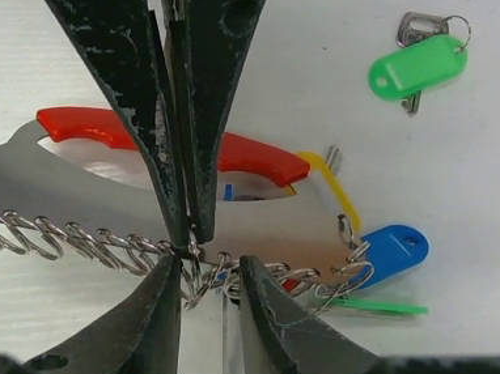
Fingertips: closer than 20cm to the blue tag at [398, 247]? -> Yes.
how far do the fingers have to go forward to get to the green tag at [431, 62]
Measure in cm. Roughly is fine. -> Roughly 12cm.
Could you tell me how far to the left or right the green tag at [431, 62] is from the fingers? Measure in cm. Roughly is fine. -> Right: 10cm.
